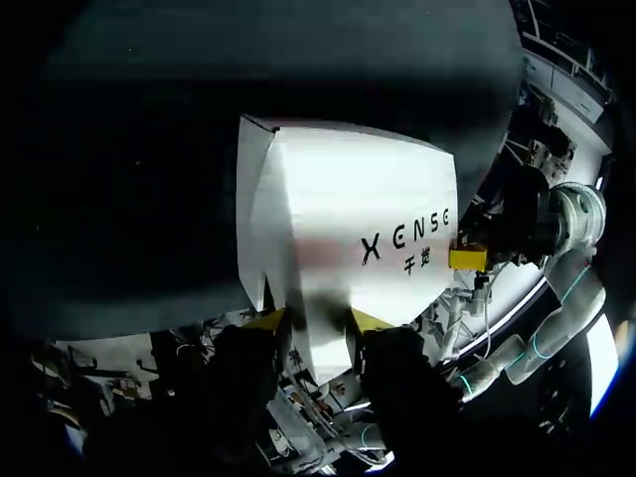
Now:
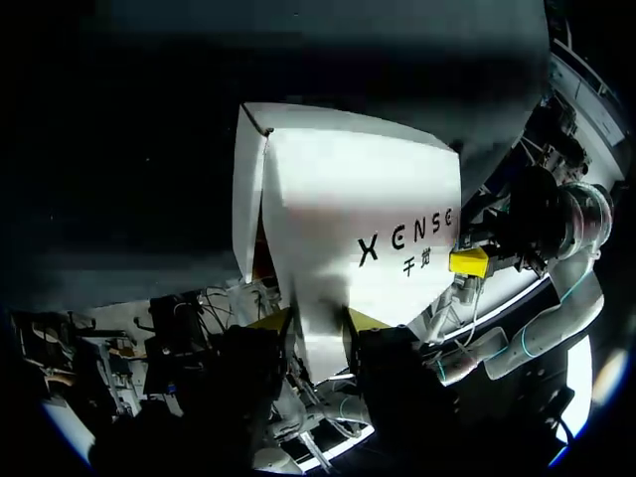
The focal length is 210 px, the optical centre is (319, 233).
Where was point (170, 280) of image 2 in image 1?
[166, 313]
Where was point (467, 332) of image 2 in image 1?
[482, 343]
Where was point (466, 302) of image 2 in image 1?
[476, 313]
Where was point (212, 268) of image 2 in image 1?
[211, 299]
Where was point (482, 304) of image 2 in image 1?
[492, 313]
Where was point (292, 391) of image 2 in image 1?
[308, 425]
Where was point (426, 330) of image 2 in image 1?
[440, 348]
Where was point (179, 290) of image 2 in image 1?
[177, 325]
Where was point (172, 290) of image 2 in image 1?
[169, 325]
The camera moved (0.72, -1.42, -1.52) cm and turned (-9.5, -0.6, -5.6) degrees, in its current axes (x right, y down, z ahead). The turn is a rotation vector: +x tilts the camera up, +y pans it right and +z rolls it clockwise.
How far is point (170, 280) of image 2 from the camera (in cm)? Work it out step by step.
Match in image 1: (166, 313)
Lens distortion: too large to triangulate
Estimated depth ≈ 18.3 cm
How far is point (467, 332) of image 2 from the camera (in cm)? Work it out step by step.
Match in image 1: (482, 343)
Lens distortion: too large to triangulate
Estimated depth ≈ 396.7 cm
